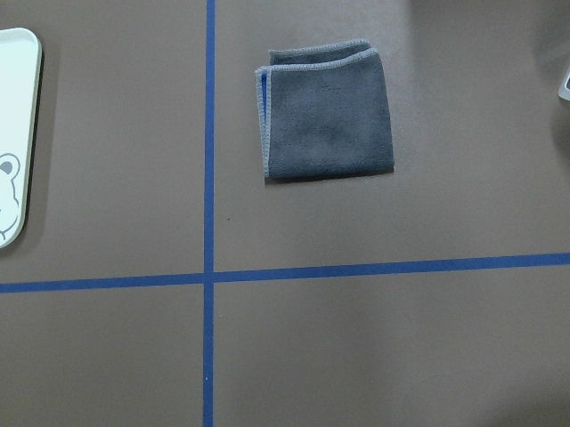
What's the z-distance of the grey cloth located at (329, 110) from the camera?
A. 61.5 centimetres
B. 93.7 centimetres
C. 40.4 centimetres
C
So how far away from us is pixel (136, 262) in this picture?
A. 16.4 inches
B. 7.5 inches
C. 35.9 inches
A
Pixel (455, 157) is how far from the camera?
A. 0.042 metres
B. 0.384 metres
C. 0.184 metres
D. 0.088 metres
B
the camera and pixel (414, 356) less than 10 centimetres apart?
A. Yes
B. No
B
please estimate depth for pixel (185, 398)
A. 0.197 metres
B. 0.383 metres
B
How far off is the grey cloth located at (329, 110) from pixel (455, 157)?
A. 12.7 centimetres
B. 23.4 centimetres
A
